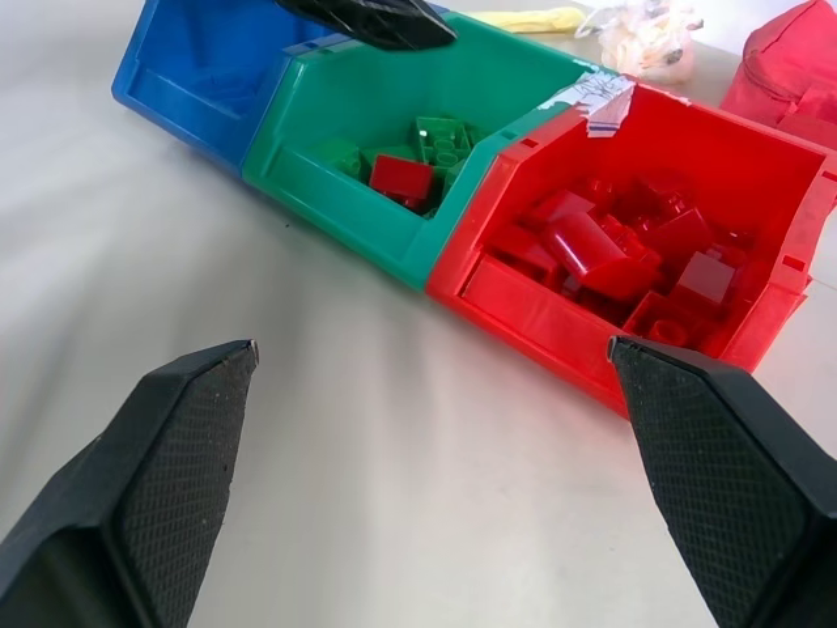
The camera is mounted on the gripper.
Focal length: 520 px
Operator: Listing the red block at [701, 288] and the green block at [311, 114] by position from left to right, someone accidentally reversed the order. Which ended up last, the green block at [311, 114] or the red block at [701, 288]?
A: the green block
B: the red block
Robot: A
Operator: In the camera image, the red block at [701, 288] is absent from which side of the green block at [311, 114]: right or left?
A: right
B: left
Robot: B
